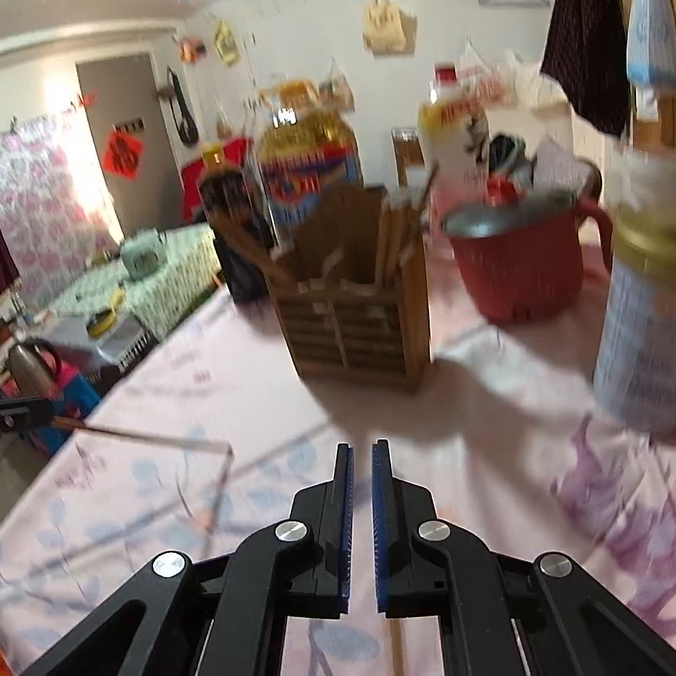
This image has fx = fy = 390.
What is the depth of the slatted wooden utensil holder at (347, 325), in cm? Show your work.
Physical span ≈ 19.6 cm
Edges: (349, 186), (349, 379)
Span in pixels = 379 − 186 = 193 px
Depth = focal length × physical span / span in pixels = 390 × 19.6 / 193 = 39.6 cm
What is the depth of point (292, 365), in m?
0.465
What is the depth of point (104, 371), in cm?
142.1
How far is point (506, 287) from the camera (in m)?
0.405
